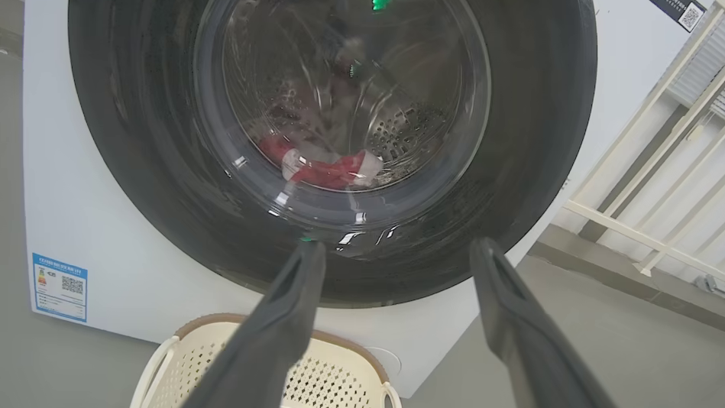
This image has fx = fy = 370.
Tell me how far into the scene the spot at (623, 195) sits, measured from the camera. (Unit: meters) about 1.472 m
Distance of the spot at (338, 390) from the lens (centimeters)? about 57.3 cm
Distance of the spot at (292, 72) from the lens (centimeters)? about 45.9 cm
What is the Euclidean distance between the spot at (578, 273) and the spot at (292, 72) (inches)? about 60.6 in
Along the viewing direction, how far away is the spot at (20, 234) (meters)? about 0.661 m
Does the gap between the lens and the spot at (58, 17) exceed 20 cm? yep
